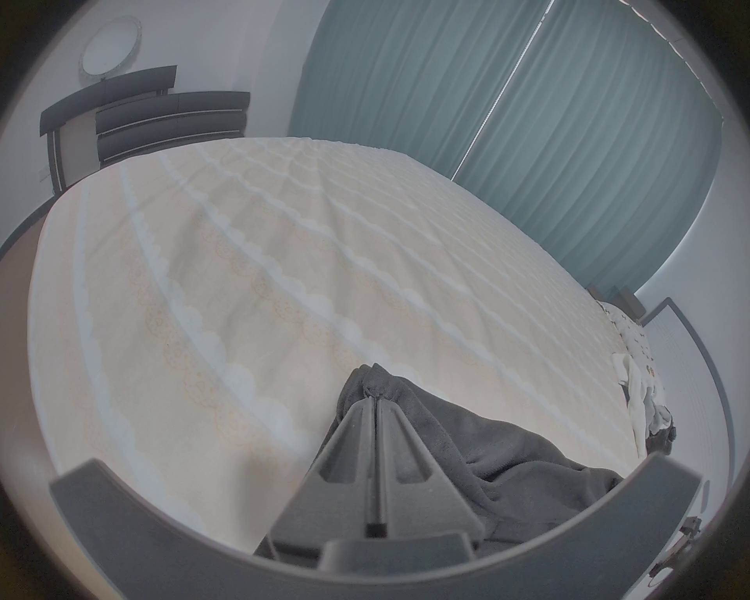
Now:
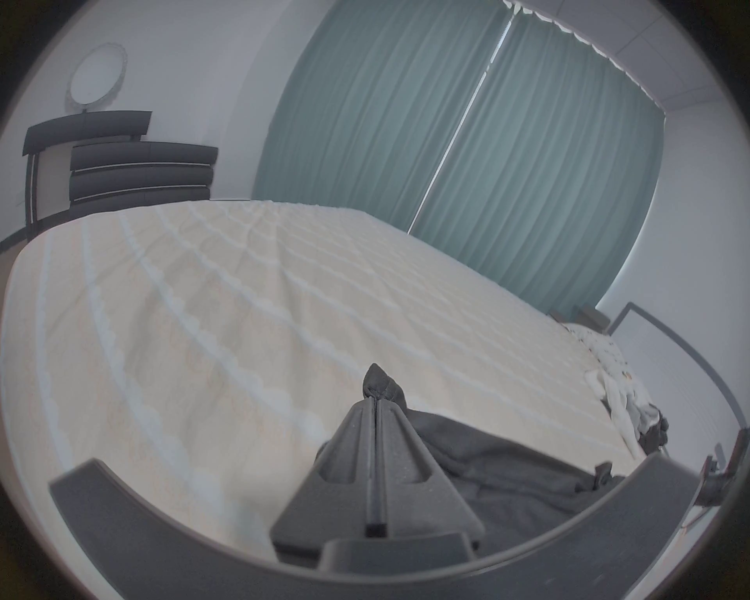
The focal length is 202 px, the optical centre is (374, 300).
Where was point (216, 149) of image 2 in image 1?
[248, 94]
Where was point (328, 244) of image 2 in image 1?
[370, 178]
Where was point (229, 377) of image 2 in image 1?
[274, 282]
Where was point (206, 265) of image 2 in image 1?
[249, 190]
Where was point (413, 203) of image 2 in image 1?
[458, 149]
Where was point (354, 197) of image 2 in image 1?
[395, 139]
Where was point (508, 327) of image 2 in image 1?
[546, 286]
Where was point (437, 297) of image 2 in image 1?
[478, 242]
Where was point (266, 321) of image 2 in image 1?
[311, 237]
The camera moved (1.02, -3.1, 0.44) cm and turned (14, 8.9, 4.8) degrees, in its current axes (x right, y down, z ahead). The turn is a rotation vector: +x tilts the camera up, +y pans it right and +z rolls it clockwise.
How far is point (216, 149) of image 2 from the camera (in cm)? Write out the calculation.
Match in image 1: (248, 94)
Lens distortion: too large to triangulate
Depth by eye: about 112.6 cm
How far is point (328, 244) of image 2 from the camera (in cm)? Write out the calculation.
Match in image 1: (370, 178)
Lens distortion: too large to triangulate
Depth by eye: about 45.4 cm
